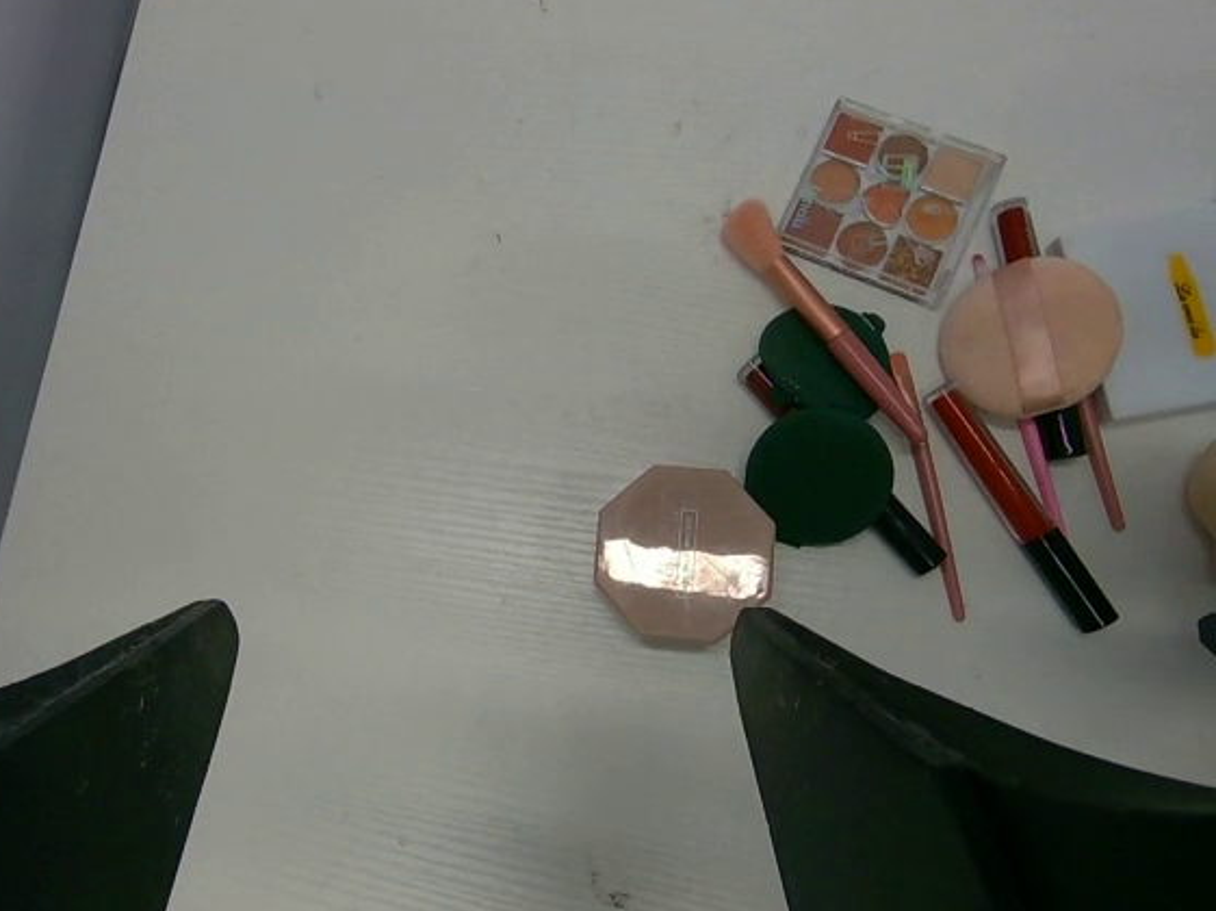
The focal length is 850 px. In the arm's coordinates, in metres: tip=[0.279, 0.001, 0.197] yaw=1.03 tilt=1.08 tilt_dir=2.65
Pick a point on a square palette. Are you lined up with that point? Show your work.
Square palette: at (889, 194)
Where the gripper would land if it went straight down: (548, 659)
Offset right in the image ~ 0.138 m
Offset up in the image ~ 0.183 m
Image right, in the arm's axes = (cos(yaw), sin(yaw)) = (cos(1.03), sin(1.03)) = (0.515, 0.857)
Image up, in the arm's axes = (-sin(yaw), cos(yaw)) = (-0.857, 0.515)
Move = offset right * image right + offset up * image up = 0.138 * (0.515, 0.857) + 0.183 * (-0.857, 0.515) = (-0.086, 0.213) m
Goal = tip + move = (0.279, 0.001) + (-0.086, 0.213) = (0.193, 0.214) m
Distance to move = sqrt((-0.086)**2 + 0.213**2) = 0.230 m
Lined up (within 0.02 m)? 0.230 >= 0.02, so no
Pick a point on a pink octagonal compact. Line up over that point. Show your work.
Pink octagonal compact: at (681, 556)
Where the gripper would land if it went straight down: (548, 659)
Offset right in the image ~ 0.049 m
Offset up in the image ~ 0.035 m
Image right, in the arm's axes = (cos(yaw), sin(yaw)) = (cos(1.03), sin(1.03)) = (0.515, 0.857)
Image up, in the arm's axes = (-sin(yaw), cos(yaw)) = (-0.857, 0.515)
Move = offset right * image right + offset up * image up = 0.049 * (0.515, 0.857) + 0.035 * (-0.857, 0.515) = (-0.005, 0.060) m
Goal = tip + move = (0.279, 0.001) + (-0.005, 0.060) = (0.274, 0.061) m
Distance to move = sqrt((-0.005)**2 + 0.060**2) = 0.060 m
Lined up already (within 0.02 m)? 0.060 >= 0.02, so no
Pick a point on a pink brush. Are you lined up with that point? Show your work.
Pink brush: at (829, 317)
Where the gripper would land if it went straight down: (548, 659)
Offset right in the image ~ 0.109 m
Offset up in the image ~ 0.127 m
Image right, in the arm's axes = (cos(yaw), sin(yaw)) = (cos(1.03), sin(1.03)) = (0.515, 0.857)
Image up, in the arm's axes = (-sin(yaw), cos(yaw)) = (-0.857, 0.515)
Move = offset right * image right + offset up * image up = 0.109 * (0.515, 0.857) + 0.127 * (-0.857, 0.515) = (-0.053, 0.159) m
Goal = tip + move = (0.279, 0.001) + (-0.053, 0.159) = (0.226, 0.160) m
Distance to move = sqrt((-0.053)**2 + 0.159**2) = 0.168 m
Lined up (within 0.02 m)? 0.168 >= 0.02, so no
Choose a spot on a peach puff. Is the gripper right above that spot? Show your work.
Peach puff: at (1028, 343)
Where the gripper would land if it went straight down: (548, 659)
Offset right in the image ~ 0.177 m
Offset up in the image ~ 0.112 m
Image right, in the arm's axes = (cos(yaw), sin(yaw)) = (cos(1.03), sin(1.03)) = (0.515, 0.857)
Image up, in the arm's axes = (-sin(yaw), cos(yaw)) = (-0.857, 0.515)
Move = offset right * image right + offset up * image up = 0.177 * (0.515, 0.857) + 0.112 * (-0.857, 0.515) = (-0.005, 0.209) m
Goal = tip + move = (0.279, 0.001) + (-0.005, 0.209) = (0.274, 0.210) m
Distance to move = sqrt((-0.005)**2 + 0.209**2) = 0.209 m
Lined up (within 0.02 m)? 0.209 >= 0.02, so no
